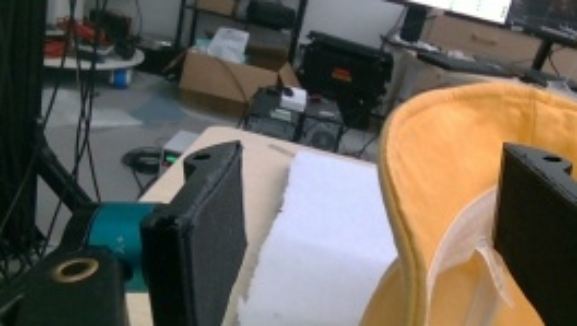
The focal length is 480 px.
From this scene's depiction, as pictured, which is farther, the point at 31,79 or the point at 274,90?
the point at 274,90

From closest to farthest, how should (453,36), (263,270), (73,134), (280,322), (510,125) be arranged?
(510,125) < (280,322) < (263,270) < (73,134) < (453,36)

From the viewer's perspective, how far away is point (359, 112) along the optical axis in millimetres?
2833

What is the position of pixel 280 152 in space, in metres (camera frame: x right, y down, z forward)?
(-0.007, -0.011, 0.478)

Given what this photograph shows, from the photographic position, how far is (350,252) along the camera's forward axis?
304 millimetres

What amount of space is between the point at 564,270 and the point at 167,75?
302.2 centimetres

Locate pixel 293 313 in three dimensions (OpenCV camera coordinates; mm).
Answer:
(3, 76, 240)

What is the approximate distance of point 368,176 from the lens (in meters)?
0.433

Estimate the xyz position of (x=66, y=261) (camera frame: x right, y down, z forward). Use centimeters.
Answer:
(-3.0, 1.3, 6.8)

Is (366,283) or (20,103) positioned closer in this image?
(366,283)

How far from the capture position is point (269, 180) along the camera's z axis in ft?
1.346

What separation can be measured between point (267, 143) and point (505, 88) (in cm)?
32.0

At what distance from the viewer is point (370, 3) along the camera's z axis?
9.693ft

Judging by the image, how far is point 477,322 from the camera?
0.202 m

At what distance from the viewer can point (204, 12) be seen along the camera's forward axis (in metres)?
2.889

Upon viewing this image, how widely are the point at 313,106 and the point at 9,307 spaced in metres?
1.798

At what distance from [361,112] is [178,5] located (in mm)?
1356

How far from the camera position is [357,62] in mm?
2742

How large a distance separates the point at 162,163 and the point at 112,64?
1130mm

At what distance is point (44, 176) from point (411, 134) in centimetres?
111.6

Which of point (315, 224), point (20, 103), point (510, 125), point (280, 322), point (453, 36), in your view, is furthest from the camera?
point (453, 36)

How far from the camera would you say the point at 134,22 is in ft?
10.255
